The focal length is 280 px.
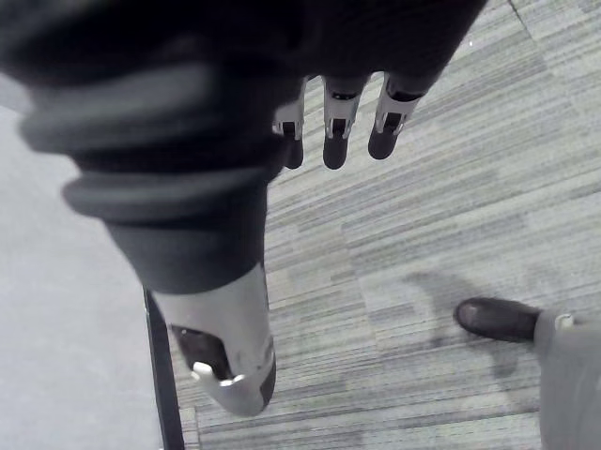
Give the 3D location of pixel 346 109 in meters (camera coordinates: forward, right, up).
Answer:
(0.133, 0.026, 0.058)

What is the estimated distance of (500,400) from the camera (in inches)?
19.08

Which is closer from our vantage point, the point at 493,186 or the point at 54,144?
the point at 54,144

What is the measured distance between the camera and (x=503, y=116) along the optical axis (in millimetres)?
556

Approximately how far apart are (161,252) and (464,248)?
1.983ft

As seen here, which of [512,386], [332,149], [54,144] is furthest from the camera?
[512,386]

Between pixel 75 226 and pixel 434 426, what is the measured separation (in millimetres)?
872

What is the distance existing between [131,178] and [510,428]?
2.205ft

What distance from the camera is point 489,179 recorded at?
1.786ft

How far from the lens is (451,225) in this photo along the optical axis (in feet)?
1.827

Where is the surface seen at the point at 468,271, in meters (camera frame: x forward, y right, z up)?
(0.533, 0.330, -0.071)

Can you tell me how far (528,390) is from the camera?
18.54 inches

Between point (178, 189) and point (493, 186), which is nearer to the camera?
point (178, 189)

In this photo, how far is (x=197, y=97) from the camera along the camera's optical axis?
1.58 inches

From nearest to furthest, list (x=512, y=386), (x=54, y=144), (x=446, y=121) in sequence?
(x=54, y=144), (x=512, y=386), (x=446, y=121)

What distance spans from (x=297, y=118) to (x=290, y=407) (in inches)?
25.89

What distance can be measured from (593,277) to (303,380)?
557 mm

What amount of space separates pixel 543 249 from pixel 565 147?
0.629 ft

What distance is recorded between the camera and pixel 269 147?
5.1cm

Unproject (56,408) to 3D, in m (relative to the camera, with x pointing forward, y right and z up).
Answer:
(0.530, -0.445, -0.332)

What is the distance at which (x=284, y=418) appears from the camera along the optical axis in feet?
2.049

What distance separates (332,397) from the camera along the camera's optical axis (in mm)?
594

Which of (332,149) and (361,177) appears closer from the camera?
(332,149)
